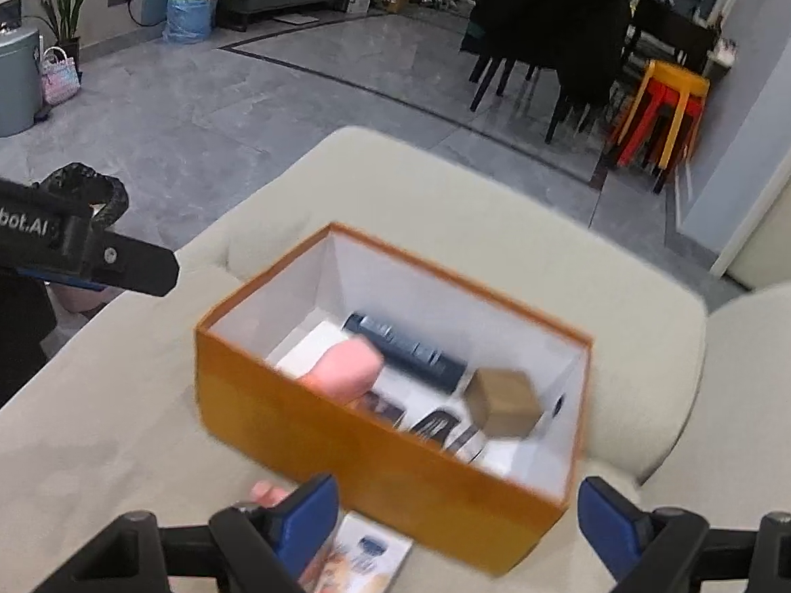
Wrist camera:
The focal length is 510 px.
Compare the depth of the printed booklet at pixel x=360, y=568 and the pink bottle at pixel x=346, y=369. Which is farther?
The pink bottle.
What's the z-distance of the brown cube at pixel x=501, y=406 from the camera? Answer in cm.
46.6 cm.
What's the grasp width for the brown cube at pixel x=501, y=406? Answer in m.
0.074 m.
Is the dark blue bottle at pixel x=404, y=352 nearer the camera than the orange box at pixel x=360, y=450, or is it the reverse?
The orange box.
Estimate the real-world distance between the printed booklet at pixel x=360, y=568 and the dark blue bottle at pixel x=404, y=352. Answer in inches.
8.7 in.
